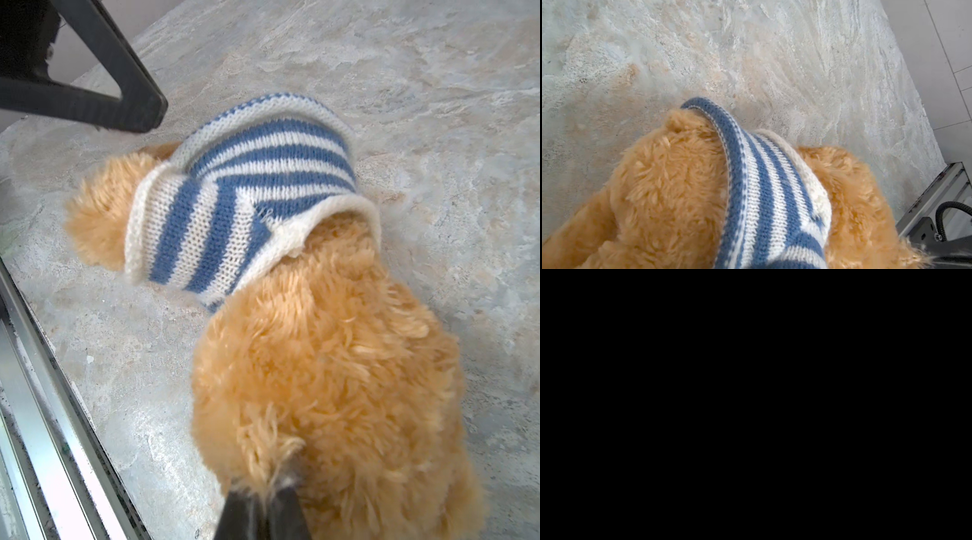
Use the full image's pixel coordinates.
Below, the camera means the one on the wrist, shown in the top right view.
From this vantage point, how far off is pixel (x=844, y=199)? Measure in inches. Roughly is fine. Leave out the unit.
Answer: 7
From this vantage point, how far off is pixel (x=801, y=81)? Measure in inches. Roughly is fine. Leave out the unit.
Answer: 15
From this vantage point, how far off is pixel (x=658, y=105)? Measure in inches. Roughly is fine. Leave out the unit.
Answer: 10
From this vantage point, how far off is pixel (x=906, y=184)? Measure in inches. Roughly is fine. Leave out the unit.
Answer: 19
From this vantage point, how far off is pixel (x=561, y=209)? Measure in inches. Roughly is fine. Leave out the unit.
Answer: 7
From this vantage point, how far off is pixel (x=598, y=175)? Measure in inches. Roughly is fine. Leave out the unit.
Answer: 8
